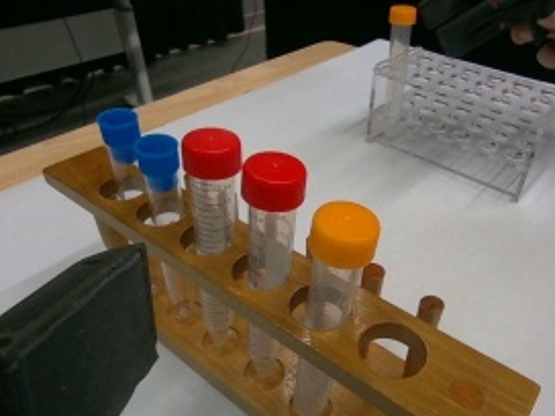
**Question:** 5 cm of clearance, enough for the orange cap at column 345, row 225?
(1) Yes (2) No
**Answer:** 1

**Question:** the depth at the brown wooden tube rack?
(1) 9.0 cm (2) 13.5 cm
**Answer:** 2

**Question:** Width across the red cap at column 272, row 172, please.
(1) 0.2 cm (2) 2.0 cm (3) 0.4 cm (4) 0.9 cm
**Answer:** 2

